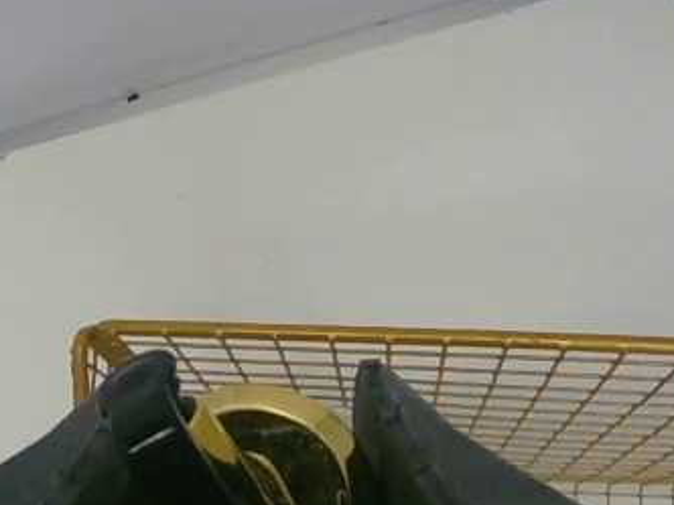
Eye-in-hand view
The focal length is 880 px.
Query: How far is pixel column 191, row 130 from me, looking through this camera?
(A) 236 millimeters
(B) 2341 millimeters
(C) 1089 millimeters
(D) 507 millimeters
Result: (D) 507 millimeters
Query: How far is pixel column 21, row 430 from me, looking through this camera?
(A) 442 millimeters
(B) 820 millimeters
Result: (A) 442 millimeters
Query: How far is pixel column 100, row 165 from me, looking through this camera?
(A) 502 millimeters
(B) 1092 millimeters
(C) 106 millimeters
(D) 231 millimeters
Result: (A) 502 millimeters
